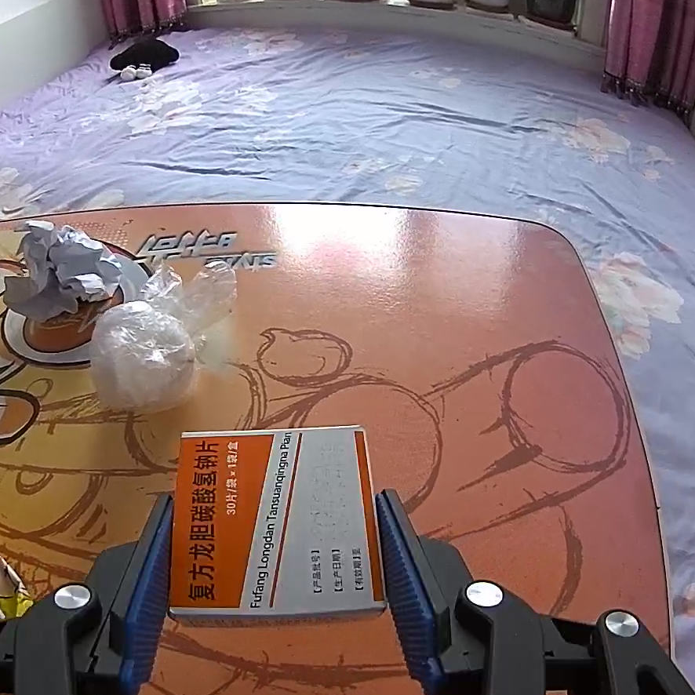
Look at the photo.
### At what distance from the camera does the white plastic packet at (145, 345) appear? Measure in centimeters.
About 17.0 centimeters

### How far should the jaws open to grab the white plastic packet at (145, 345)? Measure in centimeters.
About 3.9 centimeters

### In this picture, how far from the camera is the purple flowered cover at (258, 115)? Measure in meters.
About 0.978 meters

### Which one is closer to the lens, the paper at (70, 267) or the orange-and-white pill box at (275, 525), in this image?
The orange-and-white pill box

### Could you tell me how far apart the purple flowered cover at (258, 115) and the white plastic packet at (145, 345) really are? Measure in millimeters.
About 1002 millimeters

